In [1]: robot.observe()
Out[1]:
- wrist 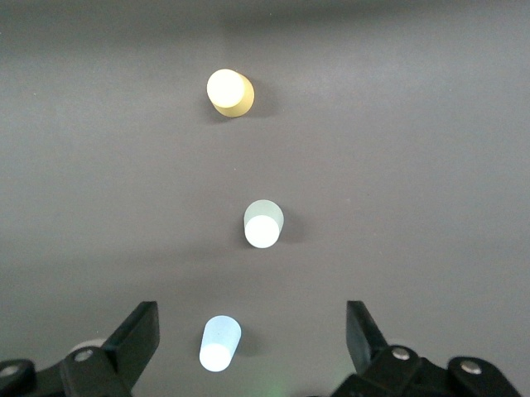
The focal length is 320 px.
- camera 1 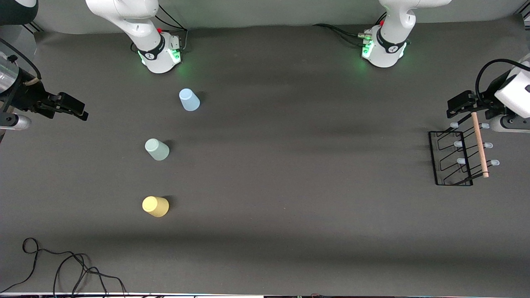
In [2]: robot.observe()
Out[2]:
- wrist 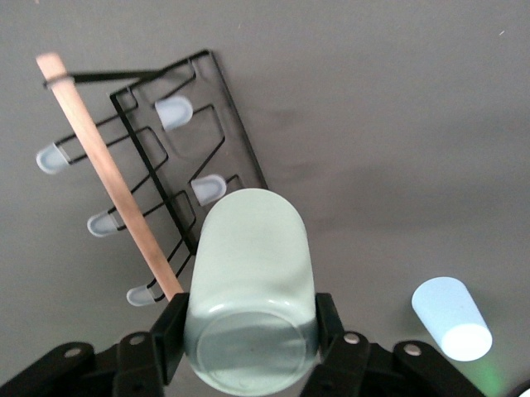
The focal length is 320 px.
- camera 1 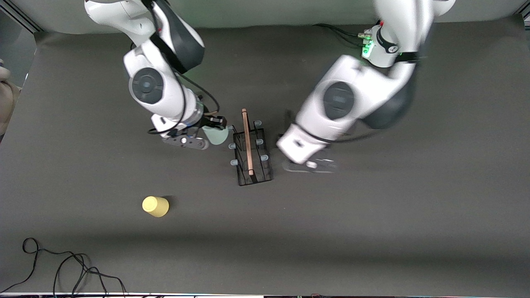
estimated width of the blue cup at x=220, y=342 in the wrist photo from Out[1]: 0.07 metres
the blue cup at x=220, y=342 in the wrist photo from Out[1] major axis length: 0.11 metres
